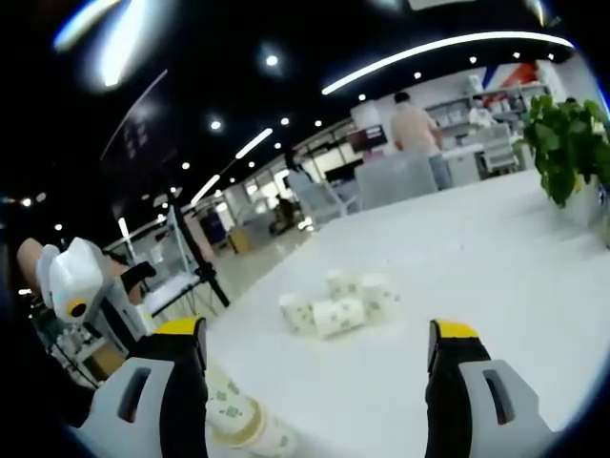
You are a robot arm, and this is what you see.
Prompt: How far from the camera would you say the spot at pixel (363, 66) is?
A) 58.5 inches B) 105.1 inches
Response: B

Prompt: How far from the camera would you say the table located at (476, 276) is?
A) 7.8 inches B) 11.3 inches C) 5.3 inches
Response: B

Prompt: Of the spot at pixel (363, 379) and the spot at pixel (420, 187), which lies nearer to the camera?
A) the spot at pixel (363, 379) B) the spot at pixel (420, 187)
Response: A

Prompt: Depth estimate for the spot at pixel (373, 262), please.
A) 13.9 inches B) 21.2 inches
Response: B

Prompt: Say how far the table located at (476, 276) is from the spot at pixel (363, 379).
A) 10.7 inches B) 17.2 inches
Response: A

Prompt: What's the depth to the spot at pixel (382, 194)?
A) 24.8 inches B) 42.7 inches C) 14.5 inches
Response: B

